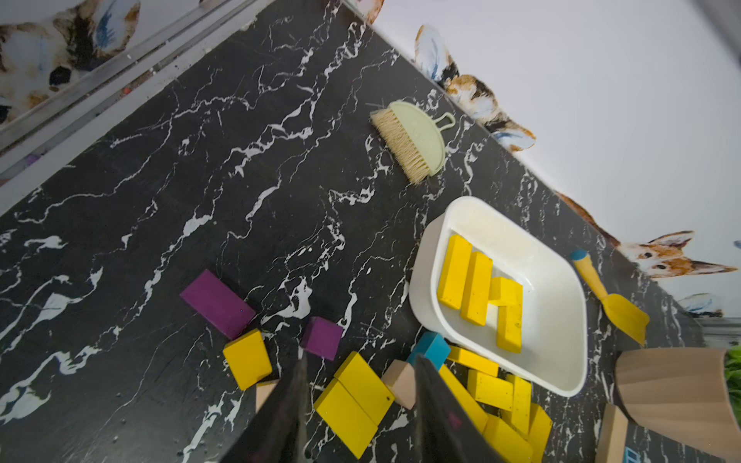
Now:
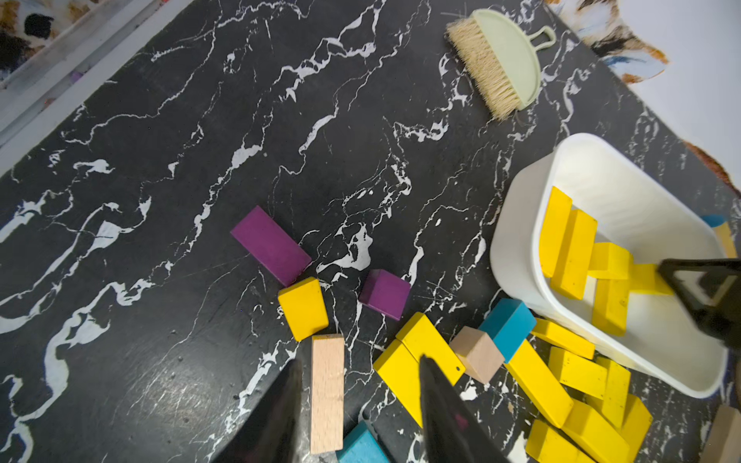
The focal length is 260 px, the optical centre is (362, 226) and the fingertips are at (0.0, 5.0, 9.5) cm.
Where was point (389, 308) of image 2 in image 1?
[324, 351]
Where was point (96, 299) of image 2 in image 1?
[38, 370]
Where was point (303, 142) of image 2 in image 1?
[250, 210]
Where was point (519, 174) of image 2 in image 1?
[427, 228]
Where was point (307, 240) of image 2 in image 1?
[252, 295]
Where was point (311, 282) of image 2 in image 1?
[255, 333]
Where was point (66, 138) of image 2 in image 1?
[19, 218]
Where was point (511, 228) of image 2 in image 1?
[420, 273]
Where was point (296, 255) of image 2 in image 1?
[242, 310]
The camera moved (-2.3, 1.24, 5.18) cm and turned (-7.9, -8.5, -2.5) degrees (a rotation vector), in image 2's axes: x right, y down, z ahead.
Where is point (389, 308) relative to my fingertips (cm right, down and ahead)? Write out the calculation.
In image 1: (324, 351)
Lens distortion: small
Corrected for the turn = (324, 351) rotated by (7.9, 8.5, 2.5) degrees = (360, 307)
Parallax in x = 360 - 389 = -29 px
Pixels from centre = 360 - 362 = -2 px
Depth = (focal length × move right - pixels from centre × move ahead) / parallax = (260 × (-2.3) - (-2) × 5.18) / (-29) = (-598 - (-10.36)) / (-29) = -587.64 / (-29) = 20.3 cm
Right of the camera ≈ 2.1 cm
Down from the camera ≈ 6.0 cm
Offset = (right, down, depth) - fingertips = (2.1, 6.0, 20.3) - (0.0, 5.0, 9.5) = (2.1, 1.0, 10.8) cm
Is that point where the fingertips would close? no
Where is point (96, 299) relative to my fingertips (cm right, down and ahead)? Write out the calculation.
In image 1: (38, 370)
Lens distortion: small
Corrected for the turn = (38, 370) rotated by (7.9, 8.5, 2.5) degrees = (131, 299)
Parallax in x = 131 - 96 = 35 px
Pixels from centre = 131 - 362 = -231 px
Depth = (focal length × move right - pixels from centre × move ahead) / parallax = (260 × (-2.3) - (-231) × 5.18) / 35 = (-598 - (-1196.58)) / 35 = 598.58 / 35 = 17.1 cm
Right of the camera ≈ -17.6 cm
Down from the camera ≈ 4.6 cm
Offset = (right, down, depth) - fingertips = (-17.6, 4.6, 17.1) - (0.0, 5.0, 9.5) = (-17.6, -0.4, 7.6) cm
Is that point where the fingertips would close? no
